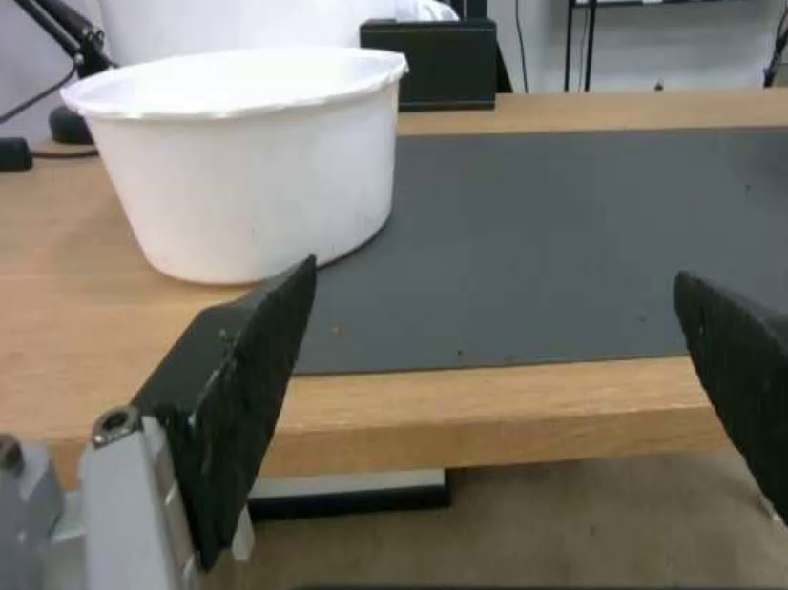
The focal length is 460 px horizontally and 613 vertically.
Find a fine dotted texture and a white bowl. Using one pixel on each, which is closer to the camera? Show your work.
Fine dotted texture: pixel (526, 249), depth ≈ 34.1 cm
White bowl: pixel (249, 158), depth ≈ 26.3 cm
Comparison: 26.3 < 34.1
Closer to the camera: white bowl
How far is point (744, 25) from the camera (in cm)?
295.6
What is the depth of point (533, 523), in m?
1.109
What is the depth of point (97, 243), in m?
0.360
